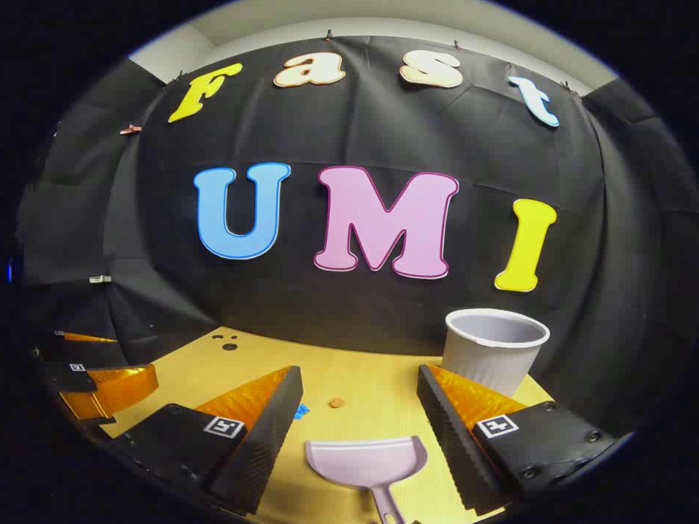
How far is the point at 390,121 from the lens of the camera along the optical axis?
572 millimetres

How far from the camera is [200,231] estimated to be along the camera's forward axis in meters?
0.65

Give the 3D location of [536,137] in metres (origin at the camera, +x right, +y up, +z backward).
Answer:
(0.638, 0.501, -0.504)

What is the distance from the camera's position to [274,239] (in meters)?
0.65

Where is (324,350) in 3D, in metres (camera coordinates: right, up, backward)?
(-0.086, -0.333, -0.730)

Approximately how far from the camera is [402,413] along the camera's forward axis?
42.1cm

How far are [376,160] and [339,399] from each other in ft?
2.33

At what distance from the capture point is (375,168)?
603mm

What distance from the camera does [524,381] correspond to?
483mm

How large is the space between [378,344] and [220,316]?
0.57 metres

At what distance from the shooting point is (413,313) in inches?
26.20

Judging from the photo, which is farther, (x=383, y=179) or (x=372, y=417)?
(x=383, y=179)

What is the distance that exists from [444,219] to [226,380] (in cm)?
76.6

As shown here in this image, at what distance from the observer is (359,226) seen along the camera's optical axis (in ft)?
2.07

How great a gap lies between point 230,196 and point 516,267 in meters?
0.91

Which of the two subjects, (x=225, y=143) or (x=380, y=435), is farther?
(x=225, y=143)

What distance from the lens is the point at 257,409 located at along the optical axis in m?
0.08

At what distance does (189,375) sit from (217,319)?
31.4cm

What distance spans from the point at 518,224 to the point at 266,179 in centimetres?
75.7

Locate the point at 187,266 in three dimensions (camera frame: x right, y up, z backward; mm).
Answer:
(-573, -14, -692)
